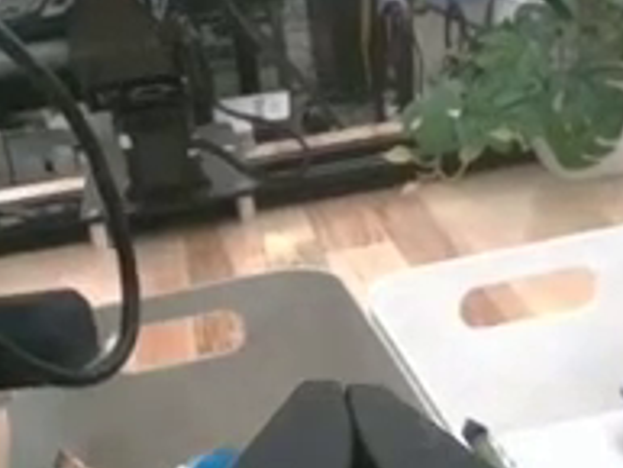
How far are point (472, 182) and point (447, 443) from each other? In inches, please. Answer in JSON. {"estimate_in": 26.7}
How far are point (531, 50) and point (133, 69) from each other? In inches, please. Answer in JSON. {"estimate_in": 10.3}
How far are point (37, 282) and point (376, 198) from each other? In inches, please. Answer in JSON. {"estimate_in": 9.6}
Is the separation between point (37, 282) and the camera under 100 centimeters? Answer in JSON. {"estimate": true}
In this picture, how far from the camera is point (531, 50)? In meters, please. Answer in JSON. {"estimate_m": 0.702}
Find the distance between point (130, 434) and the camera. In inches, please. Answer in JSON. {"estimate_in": 17.1}
